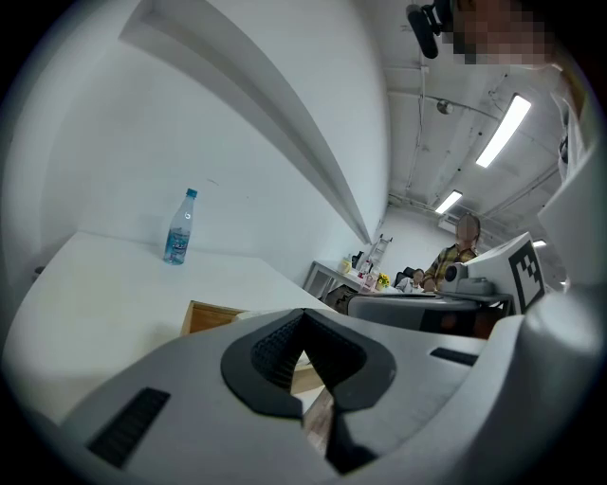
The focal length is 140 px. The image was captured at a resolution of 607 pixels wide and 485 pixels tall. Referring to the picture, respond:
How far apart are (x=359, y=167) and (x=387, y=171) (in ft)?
5.772

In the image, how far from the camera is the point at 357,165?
1037 millimetres

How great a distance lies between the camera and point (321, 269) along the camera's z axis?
54.80 inches

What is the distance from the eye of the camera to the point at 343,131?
708 mm

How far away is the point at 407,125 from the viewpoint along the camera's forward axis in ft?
4.805

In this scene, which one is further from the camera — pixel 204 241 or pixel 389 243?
pixel 389 243

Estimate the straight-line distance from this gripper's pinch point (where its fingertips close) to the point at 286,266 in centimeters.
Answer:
99.3

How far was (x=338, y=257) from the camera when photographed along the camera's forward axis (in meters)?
2.090

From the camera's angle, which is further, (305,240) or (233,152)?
(305,240)

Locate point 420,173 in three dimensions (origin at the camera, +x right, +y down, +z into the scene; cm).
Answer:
(249.8, -145.4, 236.7)

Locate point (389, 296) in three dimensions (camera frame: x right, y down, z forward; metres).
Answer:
(0.070, 0.044, 0.102)

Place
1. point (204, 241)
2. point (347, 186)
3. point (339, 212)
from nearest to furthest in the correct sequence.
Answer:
point (204, 241), point (347, 186), point (339, 212)

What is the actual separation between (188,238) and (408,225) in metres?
4.894

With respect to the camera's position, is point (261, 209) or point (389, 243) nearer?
point (261, 209)

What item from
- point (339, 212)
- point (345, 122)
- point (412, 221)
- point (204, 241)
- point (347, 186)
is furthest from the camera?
point (412, 221)

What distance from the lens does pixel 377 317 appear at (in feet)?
0.291

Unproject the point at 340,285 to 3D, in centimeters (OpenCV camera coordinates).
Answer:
(82.1, 96.8, 304.3)

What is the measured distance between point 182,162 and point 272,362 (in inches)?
22.26

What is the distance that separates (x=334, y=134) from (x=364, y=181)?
2.737 feet

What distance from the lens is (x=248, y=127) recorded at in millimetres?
456

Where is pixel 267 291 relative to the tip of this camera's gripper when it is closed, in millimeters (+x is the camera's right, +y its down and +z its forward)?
(-129, 118, 366)

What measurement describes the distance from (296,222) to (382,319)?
2.961 feet

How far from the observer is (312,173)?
0.888 metres

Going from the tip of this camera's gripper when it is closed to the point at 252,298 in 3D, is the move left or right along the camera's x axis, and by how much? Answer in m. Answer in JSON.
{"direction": "left", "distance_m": 0.154}

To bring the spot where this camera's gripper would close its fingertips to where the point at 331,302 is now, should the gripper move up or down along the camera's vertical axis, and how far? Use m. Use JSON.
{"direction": "down", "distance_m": 0.968}

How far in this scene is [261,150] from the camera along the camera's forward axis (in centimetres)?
55.0

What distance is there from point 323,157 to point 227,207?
626 millimetres
